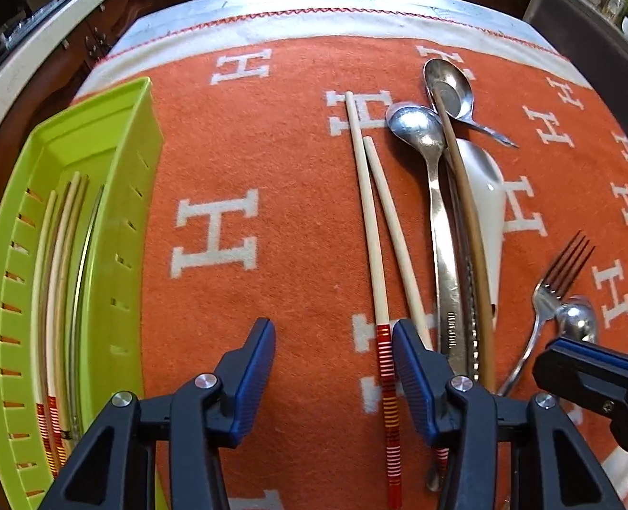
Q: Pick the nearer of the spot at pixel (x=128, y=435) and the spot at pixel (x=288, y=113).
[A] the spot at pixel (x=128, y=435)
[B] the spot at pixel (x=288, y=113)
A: A
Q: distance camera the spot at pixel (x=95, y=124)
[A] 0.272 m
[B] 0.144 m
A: B
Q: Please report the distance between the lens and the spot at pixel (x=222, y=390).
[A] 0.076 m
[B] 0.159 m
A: A
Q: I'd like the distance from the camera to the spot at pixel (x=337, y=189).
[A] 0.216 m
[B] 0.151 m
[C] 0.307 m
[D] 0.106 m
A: B
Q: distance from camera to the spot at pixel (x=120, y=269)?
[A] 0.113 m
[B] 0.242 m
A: A
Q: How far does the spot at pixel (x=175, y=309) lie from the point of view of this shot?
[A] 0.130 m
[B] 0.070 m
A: A
